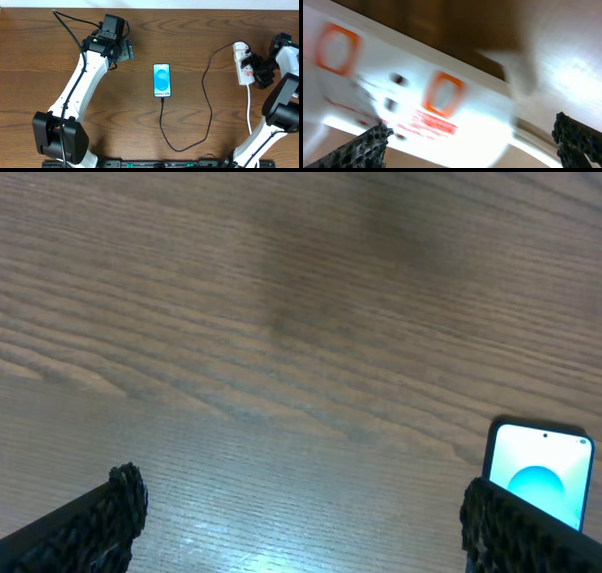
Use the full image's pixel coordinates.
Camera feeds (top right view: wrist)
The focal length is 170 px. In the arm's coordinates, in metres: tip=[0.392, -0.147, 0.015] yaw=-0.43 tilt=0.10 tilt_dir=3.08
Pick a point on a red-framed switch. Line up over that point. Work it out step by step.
Red-framed switch: at (444, 93)
Where the gripper would land: (463, 131)
Error right in the image ~ -0.010 m
Error up in the image ~ 0.025 m
Image right, in the arm's axes = (cos(yaw), sin(yaw)) = (cos(-0.43), sin(-0.43)) = (0.909, -0.417)
Image up, in the arm's axes = (-sin(yaw), cos(yaw)) = (0.417, 0.909)
Move = error right * image right + error up * image up = -0.010 * (0.909, -0.417) + 0.025 * (0.417, 0.909) = (0.001, 0.027) m
New position = tip + move = (0.392, -0.147) + (0.001, 0.027) = (0.393, -0.120) m
Length of the move = sqrt(0.001**2 + 0.027**2) = 0.027 m
Lined up before the move (within 0.02 m)? 0.027 >= 0.02, so no
